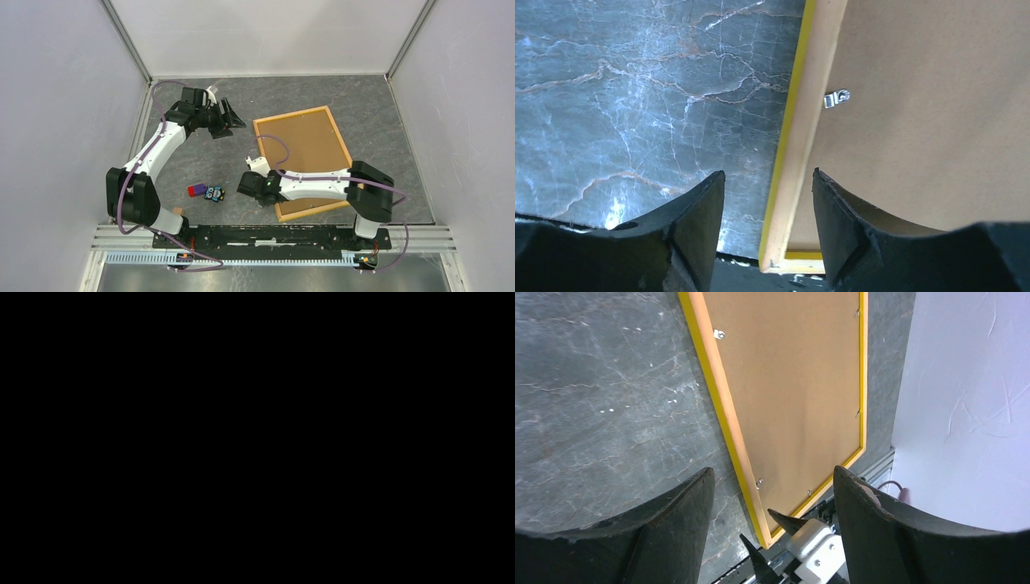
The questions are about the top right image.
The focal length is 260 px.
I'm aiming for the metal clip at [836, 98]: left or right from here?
Pretty sure it's right.

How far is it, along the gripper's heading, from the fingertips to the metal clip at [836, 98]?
The metal clip at [836, 98]: 40 mm.

